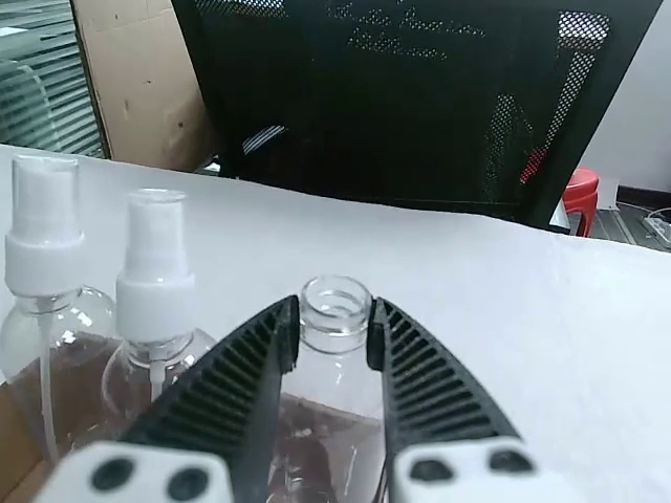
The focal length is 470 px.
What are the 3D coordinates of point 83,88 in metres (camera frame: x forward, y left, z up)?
(0.977, 0.538, 0.337)

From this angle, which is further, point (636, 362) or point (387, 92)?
point (387, 92)

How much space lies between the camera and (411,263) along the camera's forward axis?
39.6 cm

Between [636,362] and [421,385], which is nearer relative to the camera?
[421,385]

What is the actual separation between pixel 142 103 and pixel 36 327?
3.803ft

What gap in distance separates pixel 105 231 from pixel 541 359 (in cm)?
34.6

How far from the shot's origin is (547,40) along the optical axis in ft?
1.352

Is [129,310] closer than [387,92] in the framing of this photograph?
Yes

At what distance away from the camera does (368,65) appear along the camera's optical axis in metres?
0.472

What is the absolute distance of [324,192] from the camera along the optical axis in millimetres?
595

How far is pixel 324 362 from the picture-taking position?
145mm

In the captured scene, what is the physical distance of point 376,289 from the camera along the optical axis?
0.361 m

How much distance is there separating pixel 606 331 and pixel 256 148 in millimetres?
429

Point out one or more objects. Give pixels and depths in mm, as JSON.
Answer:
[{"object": "open-necked bottle", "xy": [336, 303], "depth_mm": 150}]

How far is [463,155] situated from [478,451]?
48.0 cm

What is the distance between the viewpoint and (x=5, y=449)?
18.7cm

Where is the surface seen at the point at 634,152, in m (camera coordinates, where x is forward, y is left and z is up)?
(2.089, -1.277, 0.438)

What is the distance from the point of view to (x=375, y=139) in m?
0.533
